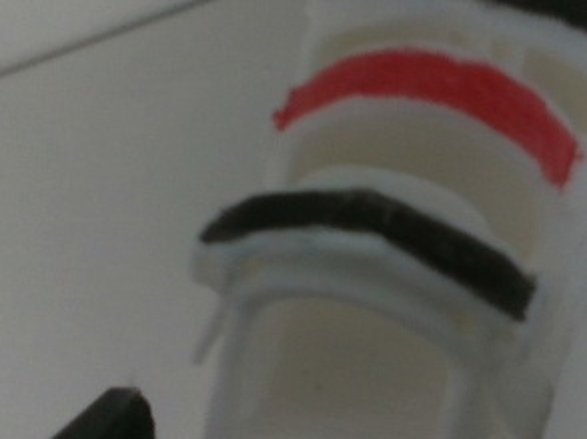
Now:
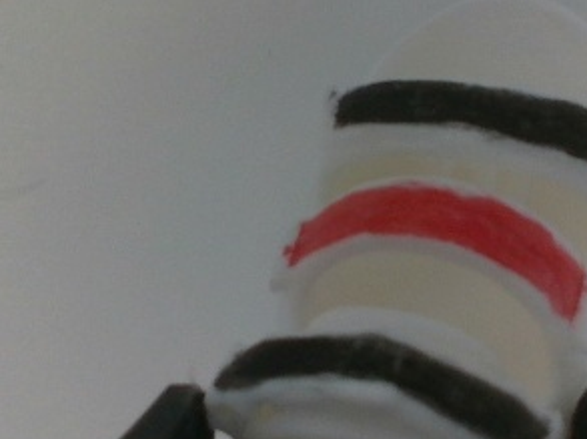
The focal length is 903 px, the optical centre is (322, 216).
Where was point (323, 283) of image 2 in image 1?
moved
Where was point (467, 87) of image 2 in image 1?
moved
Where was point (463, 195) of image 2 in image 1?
moved
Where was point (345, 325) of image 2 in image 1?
moved
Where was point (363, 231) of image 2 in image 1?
moved
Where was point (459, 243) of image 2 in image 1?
moved
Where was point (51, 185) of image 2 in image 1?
hidden
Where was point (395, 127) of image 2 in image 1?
moved
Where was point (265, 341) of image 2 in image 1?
on the gripper
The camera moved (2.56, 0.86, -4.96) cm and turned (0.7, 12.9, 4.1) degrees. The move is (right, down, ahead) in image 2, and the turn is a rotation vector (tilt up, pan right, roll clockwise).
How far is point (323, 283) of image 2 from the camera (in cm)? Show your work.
In image 1: it moved, so can't triangulate
Estimated depth ≈ 10.6 cm
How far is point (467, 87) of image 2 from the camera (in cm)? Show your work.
In image 1: it moved, so can't triangulate
Estimated depth ≈ 11.3 cm
